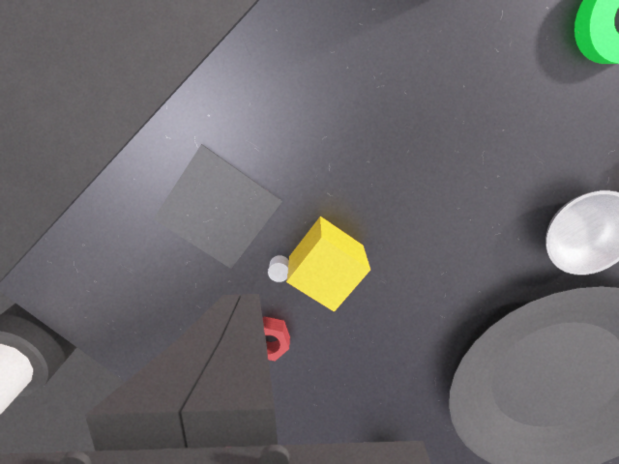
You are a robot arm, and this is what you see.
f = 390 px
The lateral offset of the bowl @ (585, 233) from the gripper fingertips is 29.3 centimetres to the right.
Relative to the gripper, the block @ (327, 264) is on the right.
Measured from the fingertips, the tile @ (217, 207) is 25.6 centimetres away.
